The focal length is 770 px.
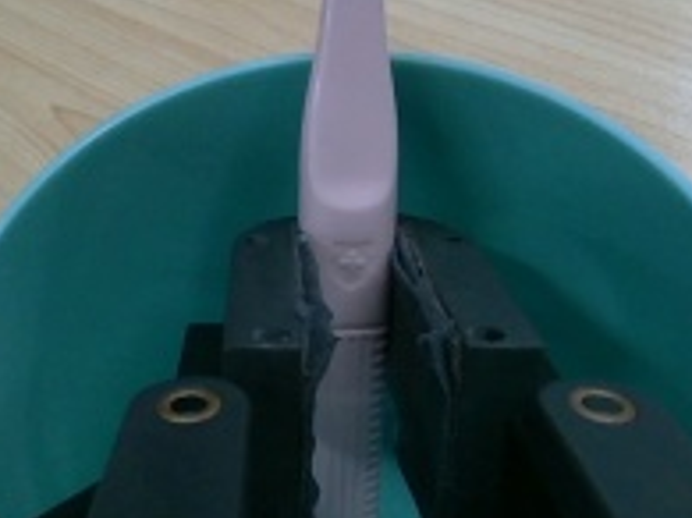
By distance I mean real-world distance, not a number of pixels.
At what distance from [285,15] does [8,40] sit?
0.324 feet

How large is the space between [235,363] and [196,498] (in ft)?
0.053

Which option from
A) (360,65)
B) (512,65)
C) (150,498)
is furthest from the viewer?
(512,65)

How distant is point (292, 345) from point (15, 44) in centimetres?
23.6

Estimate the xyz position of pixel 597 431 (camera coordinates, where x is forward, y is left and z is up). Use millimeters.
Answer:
(68, -21, -15)

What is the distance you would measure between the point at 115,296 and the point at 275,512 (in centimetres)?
3.2

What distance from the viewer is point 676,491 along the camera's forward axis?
6.1 cm

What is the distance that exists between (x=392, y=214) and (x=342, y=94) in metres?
0.014

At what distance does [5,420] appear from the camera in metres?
0.077

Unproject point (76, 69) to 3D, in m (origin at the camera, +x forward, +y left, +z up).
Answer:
(0.253, 0.092, 0.064)

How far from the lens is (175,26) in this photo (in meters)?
0.263

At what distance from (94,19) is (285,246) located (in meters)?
0.215

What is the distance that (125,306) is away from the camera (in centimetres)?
9.2

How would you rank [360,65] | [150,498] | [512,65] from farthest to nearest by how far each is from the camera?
1. [512,65]
2. [360,65]
3. [150,498]

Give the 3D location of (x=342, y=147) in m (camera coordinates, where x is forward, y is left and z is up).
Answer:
(0.084, 0.001, 0.012)

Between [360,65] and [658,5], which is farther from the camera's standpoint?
[658,5]

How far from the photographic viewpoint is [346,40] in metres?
0.083

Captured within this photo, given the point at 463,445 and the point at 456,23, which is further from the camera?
the point at 456,23

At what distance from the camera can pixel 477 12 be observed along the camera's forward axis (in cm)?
26.3

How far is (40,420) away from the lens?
8.3cm

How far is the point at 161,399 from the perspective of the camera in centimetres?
6.8

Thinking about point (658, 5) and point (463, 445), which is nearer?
point (463, 445)

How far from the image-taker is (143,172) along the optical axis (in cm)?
8.6
